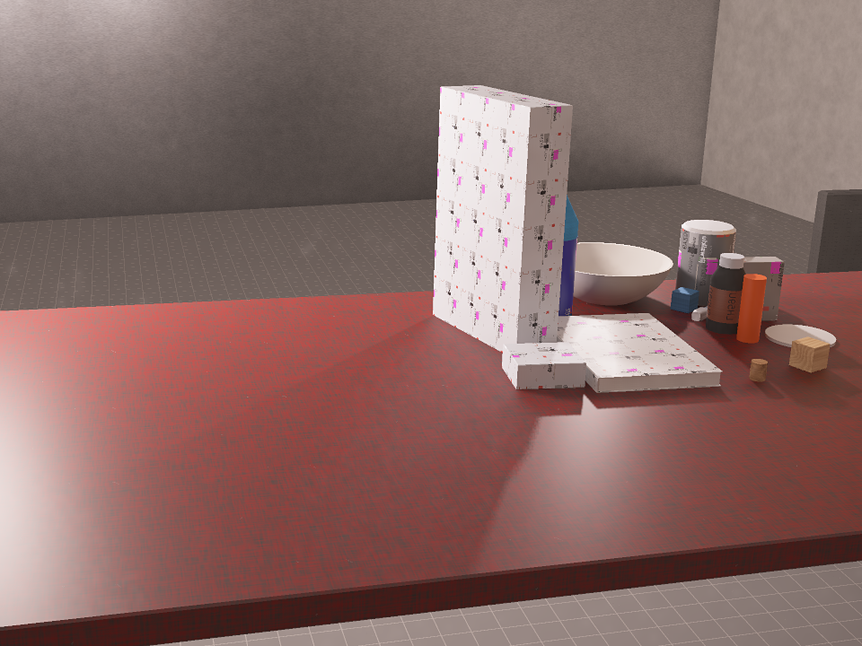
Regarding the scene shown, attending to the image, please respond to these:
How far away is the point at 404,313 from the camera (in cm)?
153.8

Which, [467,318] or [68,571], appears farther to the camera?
[467,318]

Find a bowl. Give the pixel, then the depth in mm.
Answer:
(617, 265), 1697 mm

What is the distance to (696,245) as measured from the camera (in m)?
1.58

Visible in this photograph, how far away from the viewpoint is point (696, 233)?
5.165ft

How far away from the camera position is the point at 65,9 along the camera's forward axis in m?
4.42

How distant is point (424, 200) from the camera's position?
521.3 cm

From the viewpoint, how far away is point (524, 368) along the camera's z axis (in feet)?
4.20

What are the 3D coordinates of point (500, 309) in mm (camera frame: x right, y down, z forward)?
(83, -17, 1392)

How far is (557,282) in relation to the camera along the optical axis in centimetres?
137.7

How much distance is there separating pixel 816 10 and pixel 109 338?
167.18 inches

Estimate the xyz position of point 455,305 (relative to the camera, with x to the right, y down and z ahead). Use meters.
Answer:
(0.032, -0.022, 1.481)

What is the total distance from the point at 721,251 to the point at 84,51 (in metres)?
3.53

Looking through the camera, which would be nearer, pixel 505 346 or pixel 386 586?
pixel 386 586

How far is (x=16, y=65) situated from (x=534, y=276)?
3623 mm

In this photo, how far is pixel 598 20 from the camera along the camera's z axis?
528.7cm

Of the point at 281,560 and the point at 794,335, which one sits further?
the point at 794,335

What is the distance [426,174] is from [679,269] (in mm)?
3651
